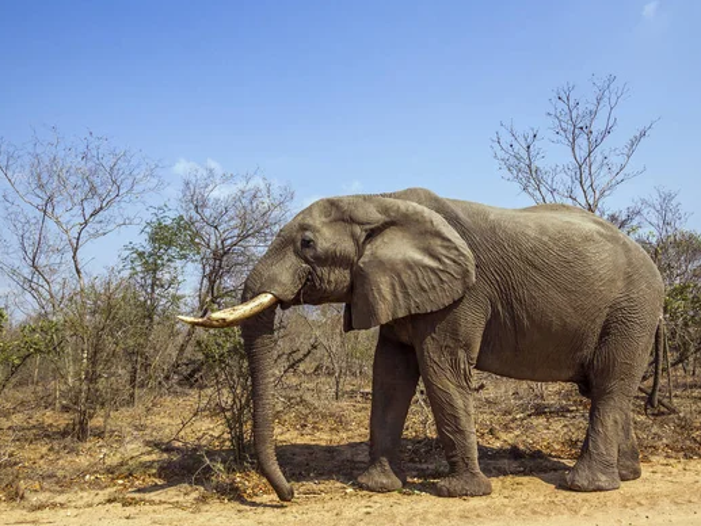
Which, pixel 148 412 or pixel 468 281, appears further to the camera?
pixel 148 412

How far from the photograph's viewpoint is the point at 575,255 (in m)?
7.31

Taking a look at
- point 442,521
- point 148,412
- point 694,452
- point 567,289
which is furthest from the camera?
point 148,412

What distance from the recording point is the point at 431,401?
700 centimetres

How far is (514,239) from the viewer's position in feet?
23.9

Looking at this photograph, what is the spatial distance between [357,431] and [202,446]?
269 cm

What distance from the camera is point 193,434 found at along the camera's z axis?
32.6ft

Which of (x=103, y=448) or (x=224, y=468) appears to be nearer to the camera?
(x=224, y=468)

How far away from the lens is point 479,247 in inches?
287

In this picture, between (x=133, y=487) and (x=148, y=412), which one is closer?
(x=133, y=487)

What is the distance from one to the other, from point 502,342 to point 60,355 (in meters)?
6.71

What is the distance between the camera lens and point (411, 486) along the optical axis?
24.5 feet

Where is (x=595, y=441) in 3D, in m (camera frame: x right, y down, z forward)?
(2.66, 1.93, 7.27)

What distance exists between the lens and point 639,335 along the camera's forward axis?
24.3 ft

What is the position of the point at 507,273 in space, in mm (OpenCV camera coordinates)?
(1689, 110, 7200)

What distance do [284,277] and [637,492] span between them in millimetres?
4327

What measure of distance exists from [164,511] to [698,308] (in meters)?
10.8

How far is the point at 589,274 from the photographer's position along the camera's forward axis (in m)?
7.28

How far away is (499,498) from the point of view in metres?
6.86

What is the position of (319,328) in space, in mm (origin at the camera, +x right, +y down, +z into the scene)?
(-710, 1497, 15233)

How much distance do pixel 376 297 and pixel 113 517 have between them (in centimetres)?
330

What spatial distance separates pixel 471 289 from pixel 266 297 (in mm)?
2157

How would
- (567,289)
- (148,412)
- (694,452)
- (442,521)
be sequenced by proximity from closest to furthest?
(442,521) → (567,289) → (694,452) → (148,412)
